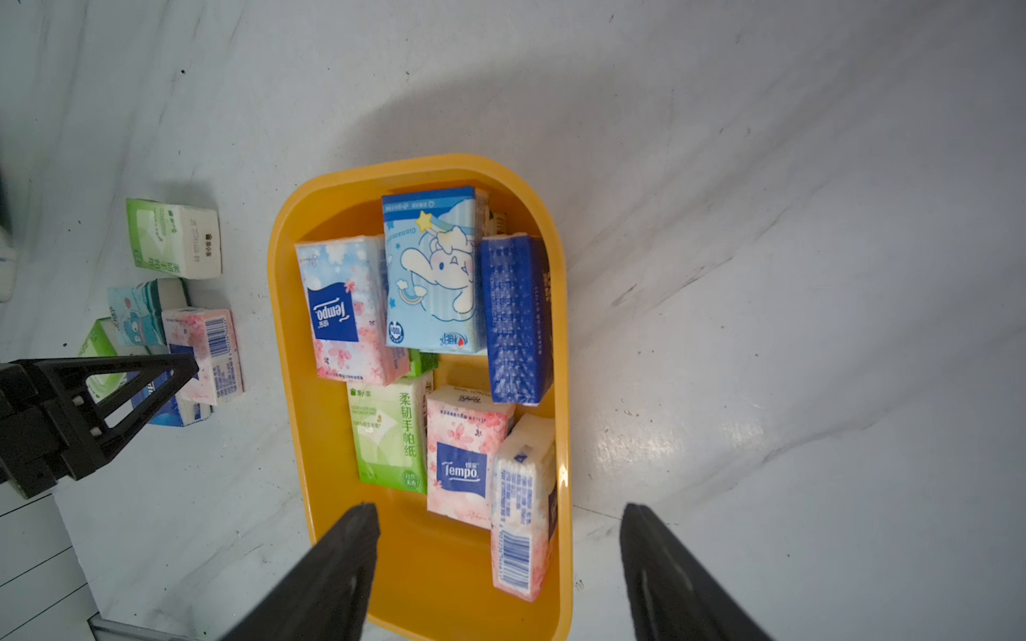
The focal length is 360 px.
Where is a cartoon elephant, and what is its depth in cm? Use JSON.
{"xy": [447, 268], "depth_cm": 16.6}
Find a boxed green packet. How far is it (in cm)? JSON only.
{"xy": [386, 408], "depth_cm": 22.8}
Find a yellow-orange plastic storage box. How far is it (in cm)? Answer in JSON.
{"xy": [436, 597], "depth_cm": 22.5}
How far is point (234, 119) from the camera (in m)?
0.270
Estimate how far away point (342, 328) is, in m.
0.189
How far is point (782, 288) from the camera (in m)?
0.171
